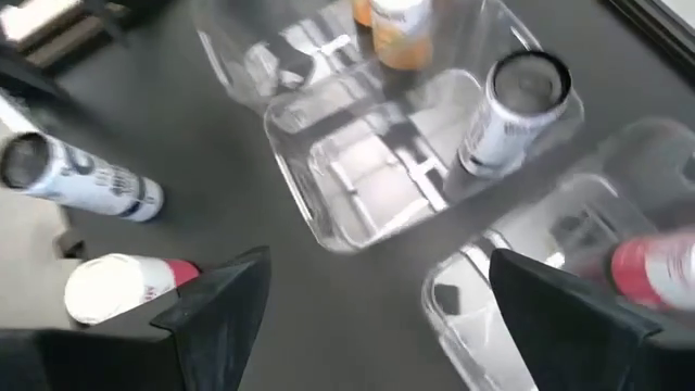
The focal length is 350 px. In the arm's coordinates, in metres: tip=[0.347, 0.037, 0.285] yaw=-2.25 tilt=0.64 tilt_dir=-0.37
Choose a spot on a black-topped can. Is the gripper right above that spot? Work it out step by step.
Black-topped can: at (529, 79)
Going straight down, the gripper lands at: (417, 278)
Offset right in the picture ~ 0.094 m
Offset up in the picture ~ 0.140 m
Picture right, in the arm's axes = (cos(yaw), sin(yaw)) = (cos(-2.25), sin(-2.25)) = (-0.628, -0.778)
Picture up, in the arm's axes = (-sin(yaw), cos(yaw)) = (0.778, -0.628)
Move = offset right * picture right + offset up * picture up = 0.094 * (-0.628, -0.778) + 0.140 * (0.778, -0.628) = (0.050, -0.161) m
New position = tip + move = (0.347, 0.037) + (0.050, -0.161) = (0.397, -0.124) m
Distance to move = sqrt(0.050**2 + (-0.161)**2) = 0.169 m
Lined up (within 0.02 m)? 0.169 >= 0.02, so no
